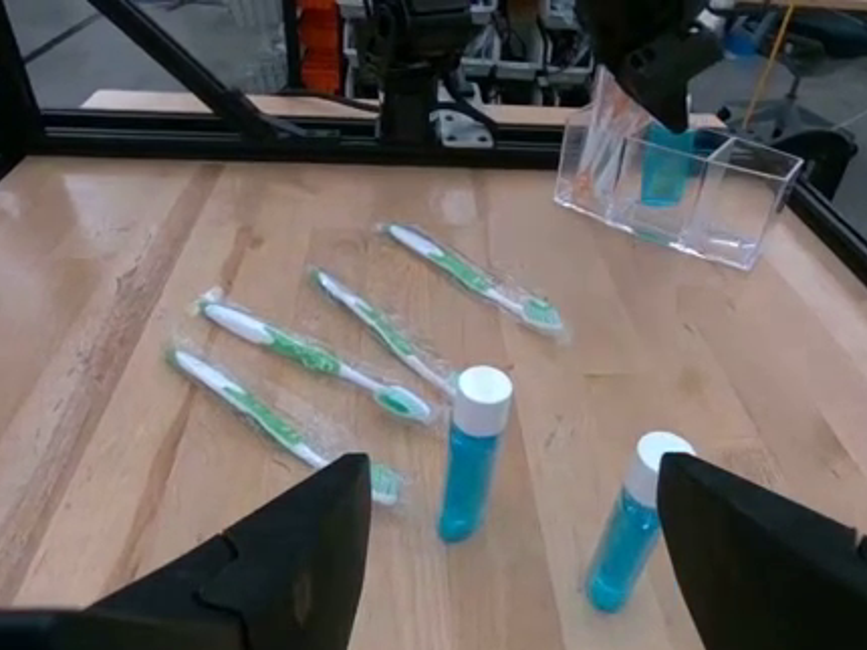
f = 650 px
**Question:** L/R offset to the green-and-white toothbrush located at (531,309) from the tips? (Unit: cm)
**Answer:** Relative to the jaws, the side-to-side position of the green-and-white toothbrush located at (531,309) is 4.2 centimeters to the right.

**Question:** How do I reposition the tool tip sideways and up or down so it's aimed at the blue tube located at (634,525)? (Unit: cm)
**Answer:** The sideways and vertical offset from the gripper's axis to the blue tube located at (634,525) is 5.9 centimeters to the right and 9.0 centimeters down.

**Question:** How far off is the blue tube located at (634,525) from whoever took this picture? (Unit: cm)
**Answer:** Seen from the camera, the blue tube located at (634,525) lies at a depth of 25.0 centimeters.

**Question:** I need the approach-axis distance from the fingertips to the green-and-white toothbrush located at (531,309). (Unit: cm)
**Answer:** Depth-wise, along the approach, the green-and-white toothbrush located at (531,309) lies in front of the fingers by 32.4 centimeters.

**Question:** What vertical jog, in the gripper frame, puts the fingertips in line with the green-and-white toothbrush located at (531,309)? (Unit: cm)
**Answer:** In the tool frame, the vertical correction needed to align with the green-and-white toothbrush located at (531,309) is 6.2 centimeters down.

